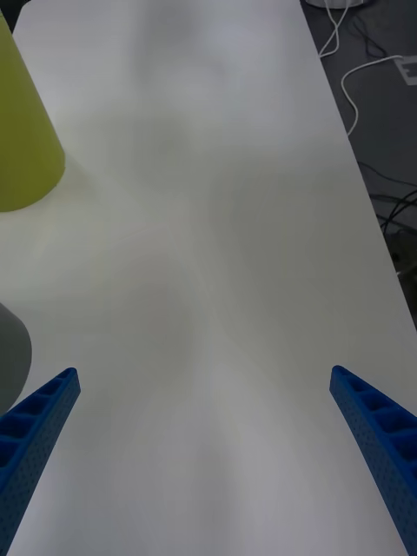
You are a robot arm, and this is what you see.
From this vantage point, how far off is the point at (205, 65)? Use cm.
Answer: 61.7cm
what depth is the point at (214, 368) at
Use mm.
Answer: 367mm
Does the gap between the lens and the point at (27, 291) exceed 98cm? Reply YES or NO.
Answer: NO
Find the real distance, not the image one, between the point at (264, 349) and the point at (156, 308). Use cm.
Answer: 13.3cm
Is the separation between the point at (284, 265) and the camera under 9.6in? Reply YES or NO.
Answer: NO
